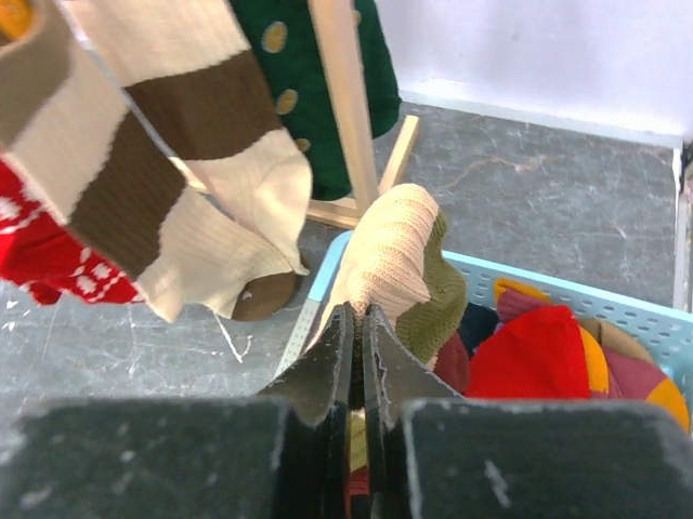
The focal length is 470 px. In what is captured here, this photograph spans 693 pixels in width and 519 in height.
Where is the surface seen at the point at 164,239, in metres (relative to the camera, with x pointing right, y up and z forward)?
(-0.106, 0.012, 0.276)

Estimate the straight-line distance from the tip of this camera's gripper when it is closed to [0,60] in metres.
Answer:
0.159

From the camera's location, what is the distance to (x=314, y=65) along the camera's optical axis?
280 mm

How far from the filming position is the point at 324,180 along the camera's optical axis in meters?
0.374

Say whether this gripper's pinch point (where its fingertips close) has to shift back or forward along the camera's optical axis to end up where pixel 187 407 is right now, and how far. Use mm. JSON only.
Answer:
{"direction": "back", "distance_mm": 115}

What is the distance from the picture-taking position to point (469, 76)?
511 millimetres

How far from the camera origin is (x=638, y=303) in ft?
1.023

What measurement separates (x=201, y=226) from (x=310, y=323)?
0.101 m

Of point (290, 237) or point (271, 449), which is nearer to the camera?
point (271, 449)

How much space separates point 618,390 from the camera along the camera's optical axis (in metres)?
0.327

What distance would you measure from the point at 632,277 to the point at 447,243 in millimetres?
167

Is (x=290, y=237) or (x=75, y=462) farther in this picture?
(x=290, y=237)

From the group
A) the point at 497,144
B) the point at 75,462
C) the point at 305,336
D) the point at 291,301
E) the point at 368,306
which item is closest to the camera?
the point at 75,462

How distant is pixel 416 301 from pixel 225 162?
183mm

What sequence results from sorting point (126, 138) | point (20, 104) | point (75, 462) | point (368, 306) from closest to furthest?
point (75, 462) → point (368, 306) → point (20, 104) → point (126, 138)

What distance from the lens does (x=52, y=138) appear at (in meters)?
0.201

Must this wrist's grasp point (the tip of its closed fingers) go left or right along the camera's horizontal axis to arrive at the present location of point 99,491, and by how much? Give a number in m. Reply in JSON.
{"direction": "left", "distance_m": 0.021}

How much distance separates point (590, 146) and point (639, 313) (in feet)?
0.750

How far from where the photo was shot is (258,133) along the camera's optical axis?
29.1 centimetres

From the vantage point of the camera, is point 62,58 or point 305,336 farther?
point 305,336

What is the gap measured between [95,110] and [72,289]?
0.439 ft

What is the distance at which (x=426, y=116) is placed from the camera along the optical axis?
52.1 cm

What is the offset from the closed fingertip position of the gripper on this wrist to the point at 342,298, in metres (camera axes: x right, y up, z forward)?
(-0.005, 0.005, 0.001)

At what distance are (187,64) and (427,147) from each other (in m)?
0.309

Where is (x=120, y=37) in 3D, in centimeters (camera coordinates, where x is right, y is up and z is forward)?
(-10.8, 10.7, 22.8)

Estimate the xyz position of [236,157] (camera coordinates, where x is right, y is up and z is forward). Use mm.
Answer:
(-68, 64, 295)

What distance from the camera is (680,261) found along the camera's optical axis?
1.332 feet
